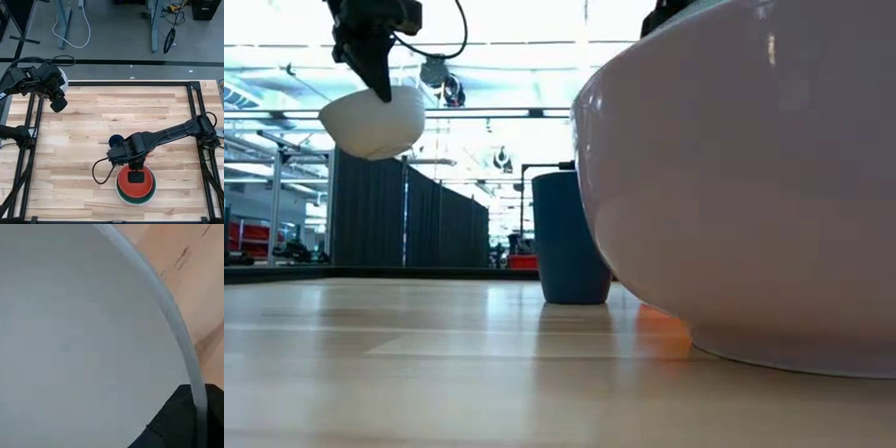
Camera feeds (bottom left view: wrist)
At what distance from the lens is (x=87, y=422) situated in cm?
14.0

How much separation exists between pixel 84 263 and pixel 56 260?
0.42 inches

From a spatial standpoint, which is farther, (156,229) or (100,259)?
(156,229)

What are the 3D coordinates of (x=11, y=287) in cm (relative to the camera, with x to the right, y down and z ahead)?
(-3.6, -1.8, 13.1)

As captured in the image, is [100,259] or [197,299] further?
[197,299]

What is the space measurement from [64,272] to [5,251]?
0.071ft

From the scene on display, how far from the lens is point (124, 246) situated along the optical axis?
0.288 ft

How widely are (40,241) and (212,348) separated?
0.264 m

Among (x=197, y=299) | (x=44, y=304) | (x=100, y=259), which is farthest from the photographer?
(x=197, y=299)

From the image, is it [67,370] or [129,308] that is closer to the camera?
[129,308]

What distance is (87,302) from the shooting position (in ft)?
0.398

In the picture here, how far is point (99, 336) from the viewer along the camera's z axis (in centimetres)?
12.5

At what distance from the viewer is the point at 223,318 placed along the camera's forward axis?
0.341 metres

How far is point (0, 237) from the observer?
120mm

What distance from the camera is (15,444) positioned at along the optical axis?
5.99 inches

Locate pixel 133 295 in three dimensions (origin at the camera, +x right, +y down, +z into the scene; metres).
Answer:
(0.007, -0.013, 0.109)

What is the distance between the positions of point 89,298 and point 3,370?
0.178 feet

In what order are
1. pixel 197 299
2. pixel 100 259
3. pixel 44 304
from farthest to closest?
pixel 197 299, pixel 44 304, pixel 100 259

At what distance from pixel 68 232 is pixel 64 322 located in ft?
0.115

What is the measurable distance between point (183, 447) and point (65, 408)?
88 mm

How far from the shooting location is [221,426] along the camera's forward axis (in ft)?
0.238

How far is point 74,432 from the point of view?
0.469 feet

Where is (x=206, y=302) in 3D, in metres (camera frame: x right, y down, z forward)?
(0.102, -0.035, 0.347)
